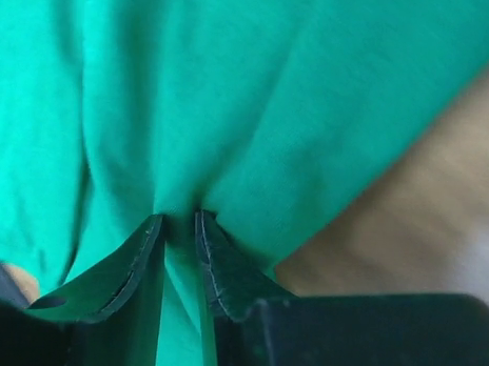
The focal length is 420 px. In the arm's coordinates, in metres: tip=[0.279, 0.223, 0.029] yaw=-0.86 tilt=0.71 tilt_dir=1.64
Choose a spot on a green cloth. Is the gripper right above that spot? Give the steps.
Green cloth: at (237, 64)
Spot straight below the gripper: (179, 220)
Gap right in the image ~ 0.023 m
Gap up in the image ~ 0.059 m
Image right, in the arm's axes = (cos(yaw), sin(yaw)) = (cos(-0.86), sin(-0.86)) = (0.652, -0.758)
Image up, in the arm's axes = (-sin(yaw), cos(yaw)) = (0.758, 0.652)
Move = gap right * image right + gap up * image up = 0.023 * (0.652, -0.758) + 0.059 * (0.758, 0.652) = (0.060, 0.021) m
New position = tip + move = (0.279, 0.223) + (0.060, 0.021) = (0.339, 0.244) m
Distance to move = sqrt(0.060**2 + 0.021**2) = 0.064 m
Lined up (within 0.02 m)? 0.064 >= 0.02, so no
